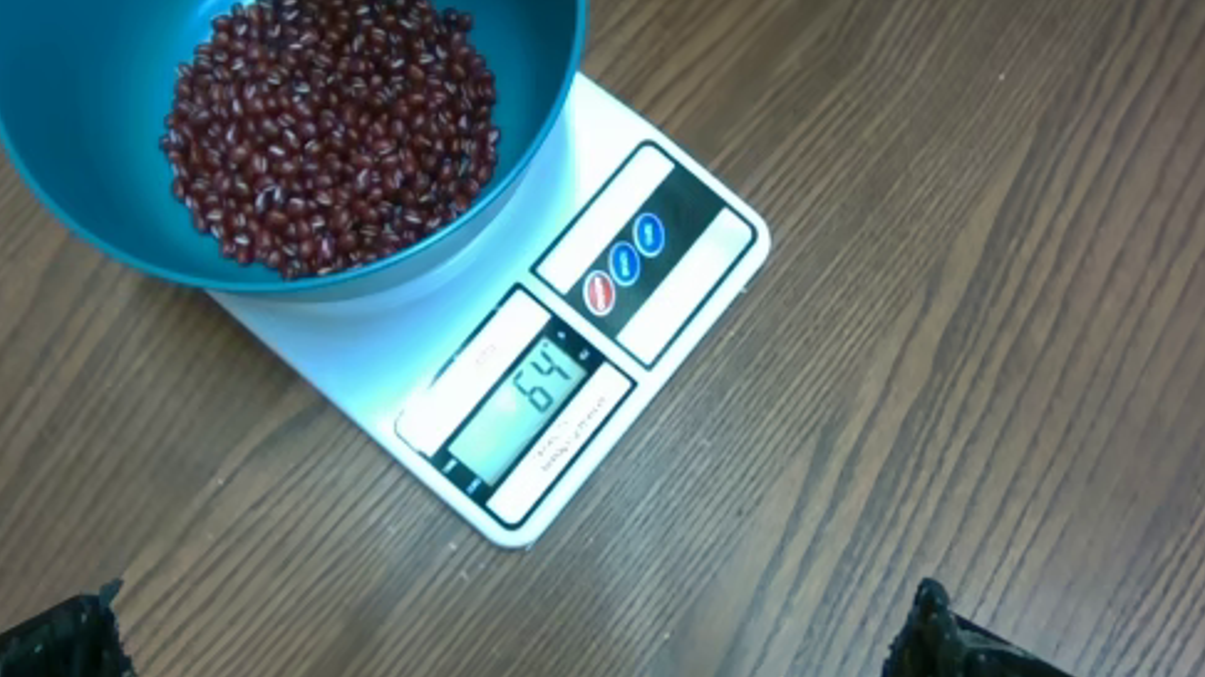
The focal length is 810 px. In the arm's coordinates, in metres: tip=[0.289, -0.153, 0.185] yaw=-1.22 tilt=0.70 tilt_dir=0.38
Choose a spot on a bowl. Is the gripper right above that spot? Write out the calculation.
Bowl: pixel (58, 147)
Spot straight below the gripper: (530, 591)
Error right in the picture ≈ -0.137 m
Error up in the picture ≈ 0.125 m
Picture right, in the arm's axes = (cos(yaw), sin(yaw)) = (cos(-1.22), sin(-1.22)) = (0.344, -0.939)
Picture up, in the arm's axes = (-sin(yaw), cos(yaw)) = (0.939, 0.344)
Move = error right × picture right + error up × picture up = -0.137 × (0.344, -0.939) + 0.125 × (0.939, 0.344) = (0.070, 0.172) m
Target = tip + move = (0.289, -0.153) + (0.070, 0.172) = (0.359, 0.019) m
Length of the move = √(0.070² + 0.172²) = 0.186 m
Lined up (within 0.02 m)? 0.186 ≥ 0.02, so no
